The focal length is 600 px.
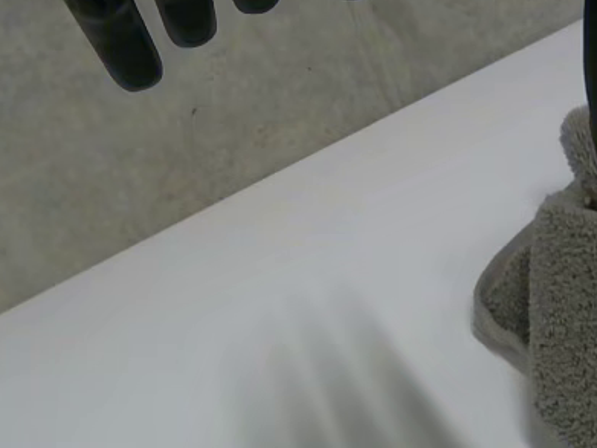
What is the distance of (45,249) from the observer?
66.4 cm

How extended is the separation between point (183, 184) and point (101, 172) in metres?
0.08

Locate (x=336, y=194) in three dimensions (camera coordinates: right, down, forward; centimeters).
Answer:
(3.8, -2.8, 58.0)

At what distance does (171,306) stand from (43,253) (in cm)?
20.2

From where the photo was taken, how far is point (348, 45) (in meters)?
0.66

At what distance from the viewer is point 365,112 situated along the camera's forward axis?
26.97 inches

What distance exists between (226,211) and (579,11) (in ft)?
1.60

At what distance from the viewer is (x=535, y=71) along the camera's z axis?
0.62 meters

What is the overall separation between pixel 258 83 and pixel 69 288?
290 mm

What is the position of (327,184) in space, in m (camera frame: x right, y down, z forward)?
(0.030, -0.040, 0.611)

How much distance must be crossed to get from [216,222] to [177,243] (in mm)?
44

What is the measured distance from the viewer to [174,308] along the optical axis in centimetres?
53.8

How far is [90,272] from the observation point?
2.179 feet

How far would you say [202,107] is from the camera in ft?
2.12

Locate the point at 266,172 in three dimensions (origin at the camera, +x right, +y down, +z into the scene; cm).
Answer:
(-3.4, -5.8, 68.3)

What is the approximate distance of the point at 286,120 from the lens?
669mm

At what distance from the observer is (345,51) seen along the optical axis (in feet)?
2.15

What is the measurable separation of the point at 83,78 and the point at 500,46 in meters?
0.46
